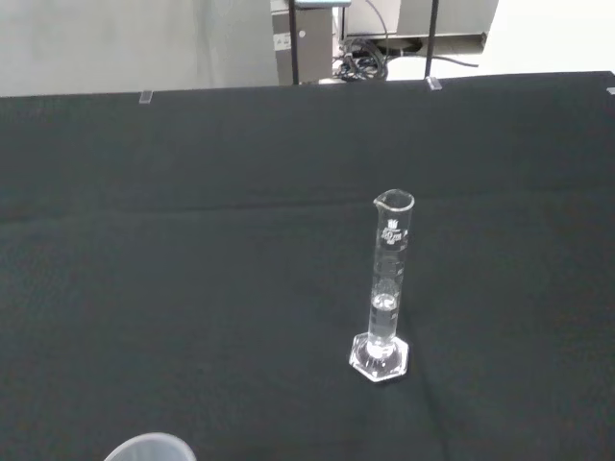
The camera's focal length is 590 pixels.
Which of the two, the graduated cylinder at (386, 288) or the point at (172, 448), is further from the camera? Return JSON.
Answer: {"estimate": "graduated cylinder at (386, 288)"}
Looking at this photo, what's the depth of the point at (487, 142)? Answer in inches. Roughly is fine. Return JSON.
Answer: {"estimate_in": 35}
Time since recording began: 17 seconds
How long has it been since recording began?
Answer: It has been 17 seconds since recording began.
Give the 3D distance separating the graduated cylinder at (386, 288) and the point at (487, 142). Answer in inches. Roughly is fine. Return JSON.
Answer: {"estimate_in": 18}
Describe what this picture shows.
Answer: A clear glass measuring cylinder holding some clear liquid stands on a black cloth-covered surface, with part of a whitish round object at the bottom edge and some cables in the background.
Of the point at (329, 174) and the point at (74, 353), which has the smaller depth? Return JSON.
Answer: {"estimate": "point at (74, 353)"}
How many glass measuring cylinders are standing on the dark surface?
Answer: There is one glass measuring cylinder.
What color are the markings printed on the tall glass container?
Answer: White
